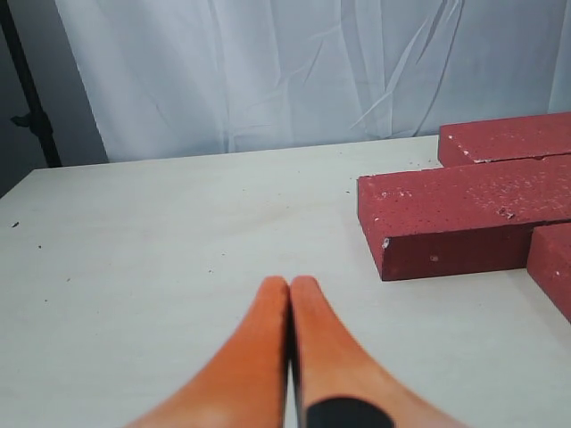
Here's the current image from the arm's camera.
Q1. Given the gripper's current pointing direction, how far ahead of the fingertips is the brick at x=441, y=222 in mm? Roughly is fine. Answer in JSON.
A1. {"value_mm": 262}

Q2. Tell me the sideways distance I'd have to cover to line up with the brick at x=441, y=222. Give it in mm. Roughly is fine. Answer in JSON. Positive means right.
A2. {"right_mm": 139}

